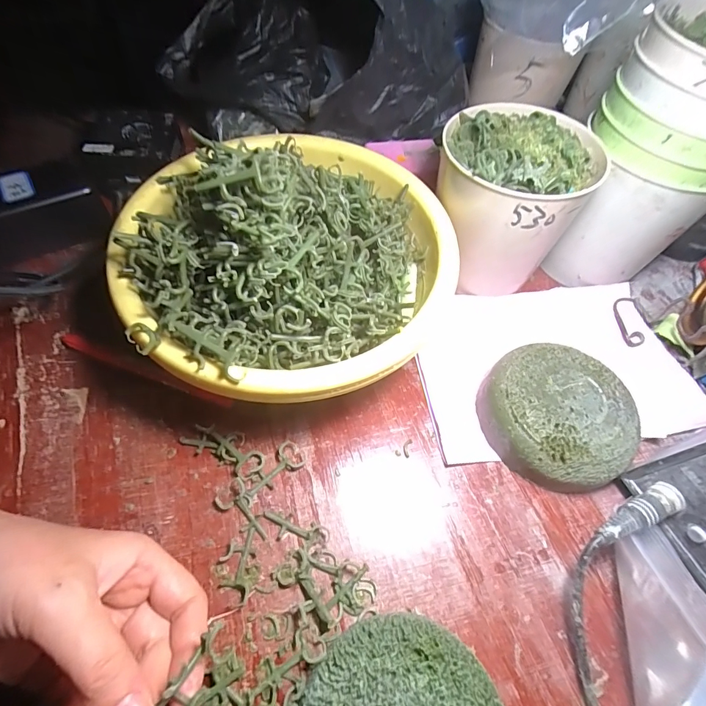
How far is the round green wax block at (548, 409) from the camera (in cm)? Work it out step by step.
Opposite edges: (477, 417), (639, 417)
Physical size ≈ 11.7 cm
Size in pixels = 639 − 477 = 162 px
Focal length ≈ 390 px
Depth = focal length × physical size ÷ size in pixels = 390 × 11.7 ÷ 162 = 28.2 cm
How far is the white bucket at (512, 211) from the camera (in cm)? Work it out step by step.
Opposite edges: (512, 102), (512, 293)
Physical size ≈ 15.3 cm
Size in pixels = 293 − 102 = 191 px
Depth = focal length × physical size ÷ size in pixels = 390 × 15.3 ÷ 191 = 31.2 cm
